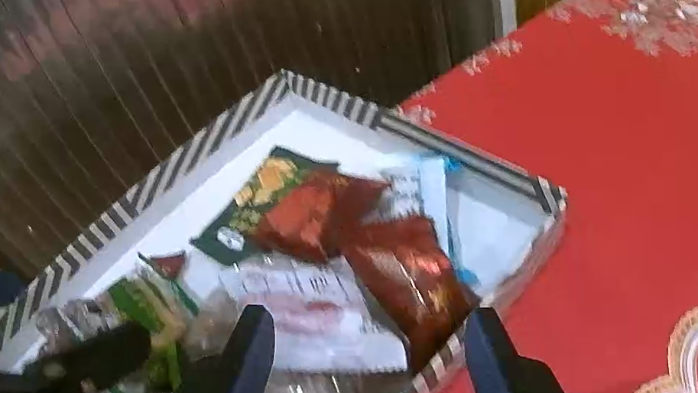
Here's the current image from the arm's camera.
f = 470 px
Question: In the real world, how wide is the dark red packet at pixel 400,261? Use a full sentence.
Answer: Edge to edge, the dark red packet at pixel 400,261 spans 3.3 cm.

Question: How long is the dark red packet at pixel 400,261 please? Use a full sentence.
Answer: End to end, the dark red packet at pixel 400,261 spans about 5.5 cm.

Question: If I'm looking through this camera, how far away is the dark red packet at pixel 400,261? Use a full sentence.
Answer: Measured from the camera, the dark red packet at pixel 400,261 is 18.6 cm away.

